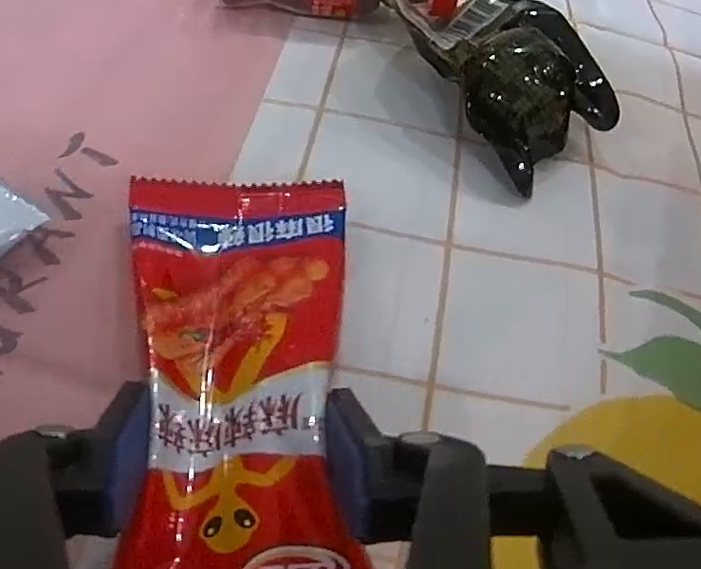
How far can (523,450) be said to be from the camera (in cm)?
17.9

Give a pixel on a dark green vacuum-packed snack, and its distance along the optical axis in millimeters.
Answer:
(522, 86), 227 millimeters

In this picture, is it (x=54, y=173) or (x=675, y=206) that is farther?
(x=675, y=206)

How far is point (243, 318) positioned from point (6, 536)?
9.6 centimetres

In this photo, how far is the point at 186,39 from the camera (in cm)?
26.2

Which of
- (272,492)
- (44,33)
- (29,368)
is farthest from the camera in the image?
(44,33)

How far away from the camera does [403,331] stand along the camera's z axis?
7.71 inches

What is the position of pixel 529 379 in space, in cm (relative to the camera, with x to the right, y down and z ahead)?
(5.0, 2.6, 19.1)

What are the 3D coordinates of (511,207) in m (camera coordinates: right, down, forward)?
(0.053, -0.024, 0.228)

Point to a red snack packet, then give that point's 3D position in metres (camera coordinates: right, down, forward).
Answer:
(242, 347), at (-0.023, 0.014, 0.154)

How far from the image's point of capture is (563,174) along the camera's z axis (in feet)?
0.787

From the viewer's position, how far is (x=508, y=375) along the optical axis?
0.627ft

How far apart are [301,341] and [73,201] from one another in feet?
0.325

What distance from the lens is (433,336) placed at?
0.196 m

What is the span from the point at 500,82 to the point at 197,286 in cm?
12.8

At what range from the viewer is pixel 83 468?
3.52 inches

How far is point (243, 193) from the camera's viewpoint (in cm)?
17.5

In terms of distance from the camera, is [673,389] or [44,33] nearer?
[673,389]
